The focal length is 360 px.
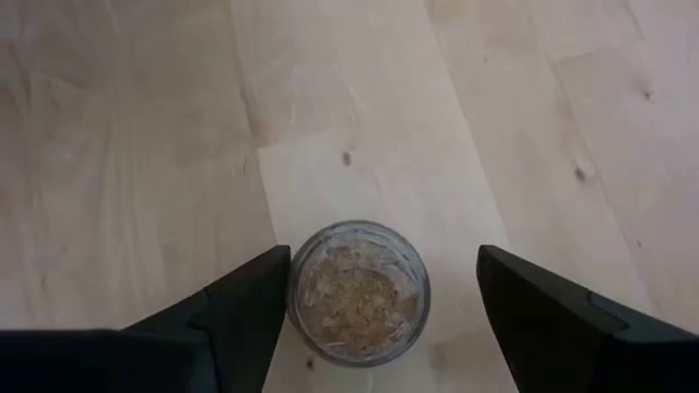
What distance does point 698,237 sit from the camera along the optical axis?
0.145 m

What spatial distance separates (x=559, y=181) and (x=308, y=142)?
10.9 centimetres

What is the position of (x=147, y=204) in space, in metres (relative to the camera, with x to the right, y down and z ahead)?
(-0.086, 0.003, 0.149)

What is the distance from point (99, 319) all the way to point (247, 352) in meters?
0.105

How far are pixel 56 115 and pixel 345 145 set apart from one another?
0.431ft

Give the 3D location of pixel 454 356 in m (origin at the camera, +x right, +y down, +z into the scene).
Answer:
(0.041, 0.062, 0.137)

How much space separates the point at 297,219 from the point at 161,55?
102mm

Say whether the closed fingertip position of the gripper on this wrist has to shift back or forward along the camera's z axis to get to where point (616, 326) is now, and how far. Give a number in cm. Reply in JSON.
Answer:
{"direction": "back", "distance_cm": 4.9}

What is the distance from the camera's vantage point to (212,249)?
0.476ft

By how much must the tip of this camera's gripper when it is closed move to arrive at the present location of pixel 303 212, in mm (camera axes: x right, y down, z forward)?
(-30, -13, 39)

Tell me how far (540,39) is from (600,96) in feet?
0.123

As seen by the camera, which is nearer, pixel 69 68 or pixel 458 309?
pixel 458 309

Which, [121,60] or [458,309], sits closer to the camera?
[458,309]

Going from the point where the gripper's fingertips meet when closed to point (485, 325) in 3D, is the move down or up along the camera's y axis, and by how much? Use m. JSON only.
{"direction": "down", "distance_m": 0.032}

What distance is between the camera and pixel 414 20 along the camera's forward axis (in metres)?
0.166

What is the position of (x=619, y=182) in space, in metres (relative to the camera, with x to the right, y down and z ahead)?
(0.116, -0.007, 0.150)

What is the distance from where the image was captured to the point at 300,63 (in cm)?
16.1

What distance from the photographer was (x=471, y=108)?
6.17 inches

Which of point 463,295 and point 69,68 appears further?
point 69,68

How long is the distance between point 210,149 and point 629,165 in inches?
7.18

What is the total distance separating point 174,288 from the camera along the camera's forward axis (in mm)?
142

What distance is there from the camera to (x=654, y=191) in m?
0.149

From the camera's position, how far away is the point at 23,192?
0.151 meters

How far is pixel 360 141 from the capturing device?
154mm

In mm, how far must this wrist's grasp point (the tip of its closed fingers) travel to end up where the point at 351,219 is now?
40
